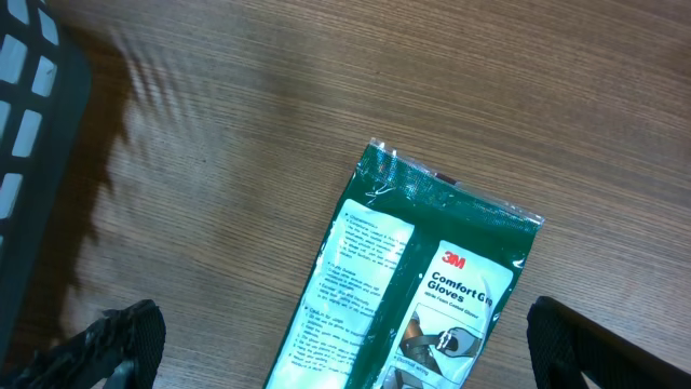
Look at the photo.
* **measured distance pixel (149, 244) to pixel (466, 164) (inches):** 9
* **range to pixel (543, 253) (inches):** 10
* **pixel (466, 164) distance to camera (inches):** 10
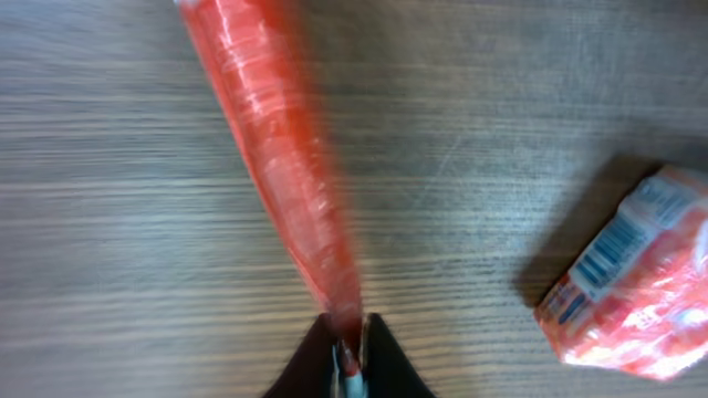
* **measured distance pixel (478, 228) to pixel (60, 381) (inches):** 7
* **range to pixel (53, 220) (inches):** 4
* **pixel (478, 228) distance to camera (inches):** 5
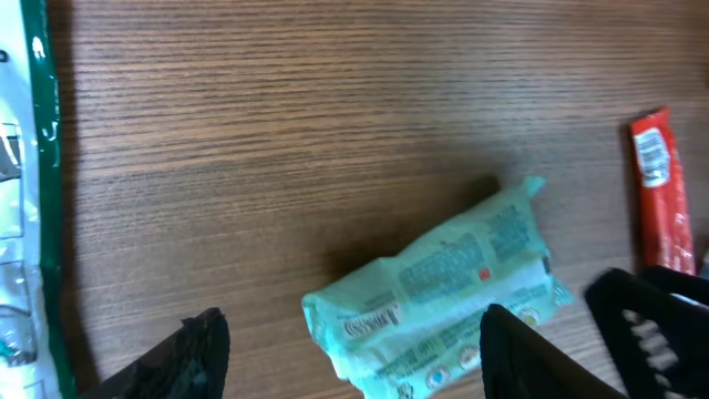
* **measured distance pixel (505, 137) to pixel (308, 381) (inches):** 6
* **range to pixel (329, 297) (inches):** 6
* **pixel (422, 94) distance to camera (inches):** 7
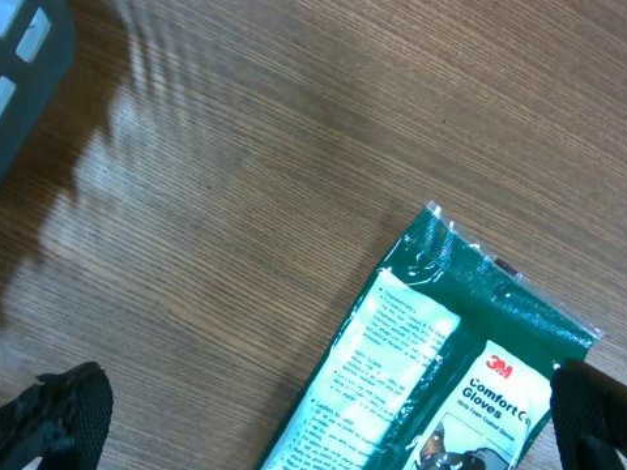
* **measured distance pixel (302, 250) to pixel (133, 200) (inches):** 4
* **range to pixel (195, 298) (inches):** 9
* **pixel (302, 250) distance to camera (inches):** 9
